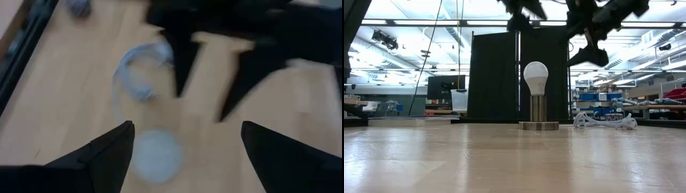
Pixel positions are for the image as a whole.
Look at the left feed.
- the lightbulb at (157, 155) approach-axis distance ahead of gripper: 17.5 cm
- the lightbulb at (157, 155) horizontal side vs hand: left
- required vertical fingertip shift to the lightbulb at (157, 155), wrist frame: 16.0 cm down
